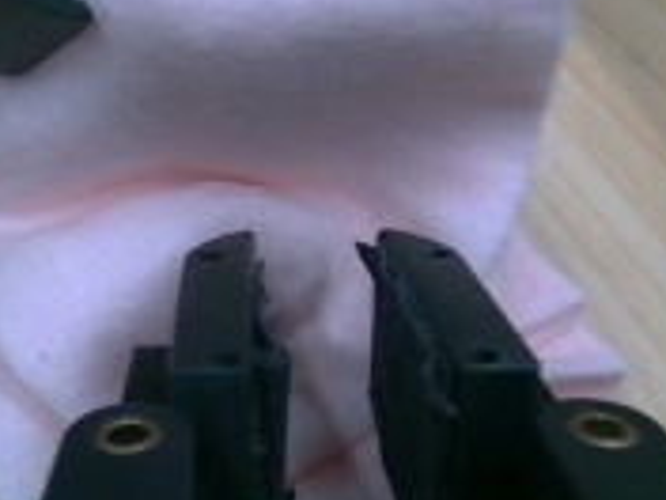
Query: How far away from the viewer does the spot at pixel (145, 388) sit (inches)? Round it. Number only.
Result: 3
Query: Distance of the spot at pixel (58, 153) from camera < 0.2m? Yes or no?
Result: yes
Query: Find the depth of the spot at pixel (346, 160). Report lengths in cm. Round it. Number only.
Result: 10
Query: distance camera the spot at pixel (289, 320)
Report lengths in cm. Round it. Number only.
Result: 10
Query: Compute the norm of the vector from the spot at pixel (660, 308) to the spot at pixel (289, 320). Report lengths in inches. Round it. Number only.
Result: 3
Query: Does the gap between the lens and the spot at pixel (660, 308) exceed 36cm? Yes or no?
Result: no
